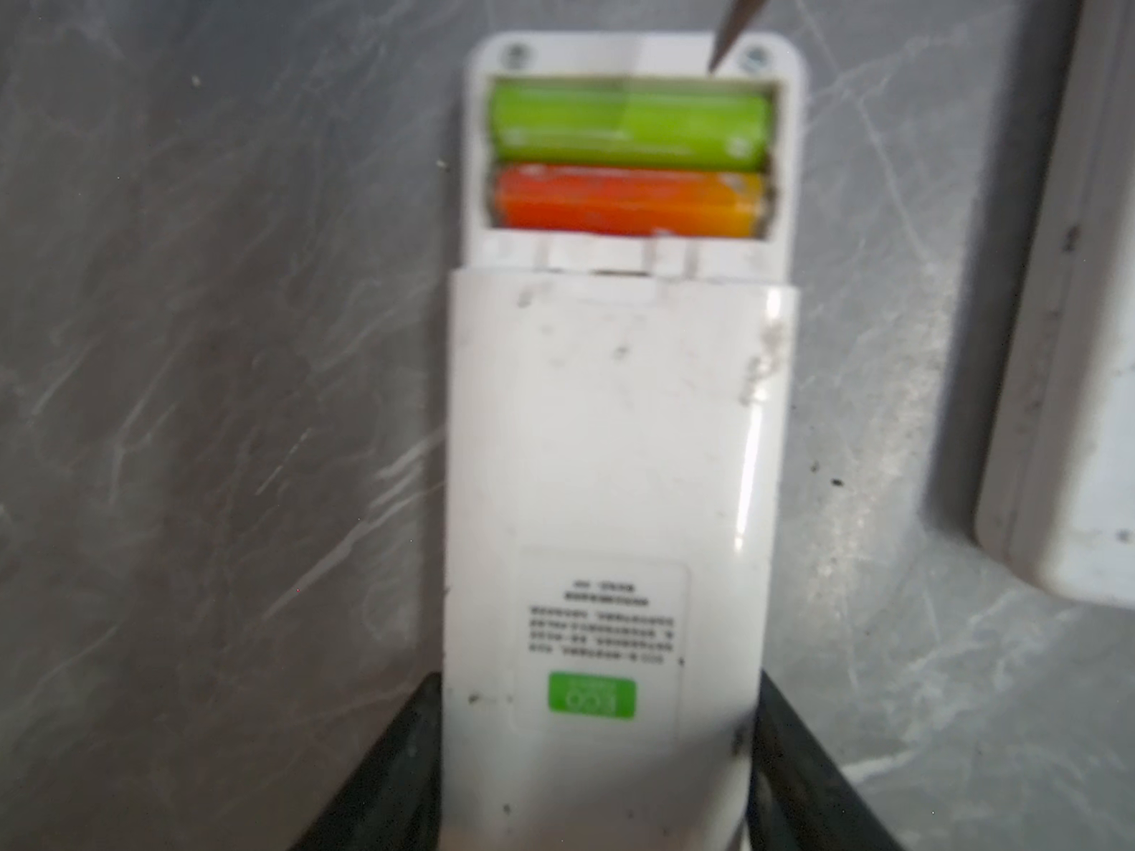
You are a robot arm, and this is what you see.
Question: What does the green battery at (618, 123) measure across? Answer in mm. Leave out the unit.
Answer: 12

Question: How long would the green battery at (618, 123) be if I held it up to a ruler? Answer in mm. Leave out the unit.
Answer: 44

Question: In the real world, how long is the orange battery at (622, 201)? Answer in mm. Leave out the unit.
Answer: 43

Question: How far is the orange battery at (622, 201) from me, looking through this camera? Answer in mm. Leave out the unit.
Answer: 75

